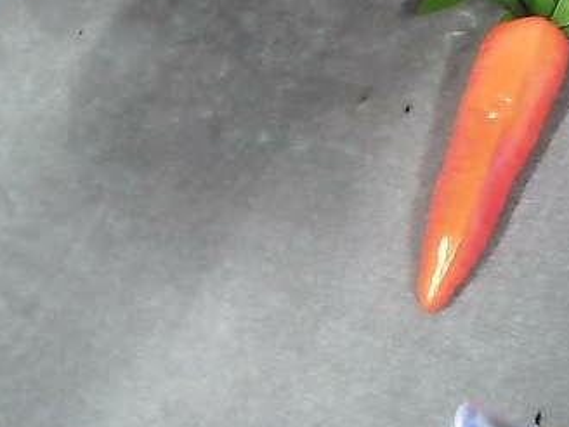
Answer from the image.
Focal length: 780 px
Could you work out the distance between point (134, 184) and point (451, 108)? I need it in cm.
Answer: 17.1 centimetres
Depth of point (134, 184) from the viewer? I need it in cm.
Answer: 43.2 centimetres
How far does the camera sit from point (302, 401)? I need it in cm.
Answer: 36.0 centimetres
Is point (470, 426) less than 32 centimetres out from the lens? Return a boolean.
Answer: true
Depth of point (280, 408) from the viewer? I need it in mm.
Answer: 360 millimetres
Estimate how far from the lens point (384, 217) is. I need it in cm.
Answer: 39.2 centimetres
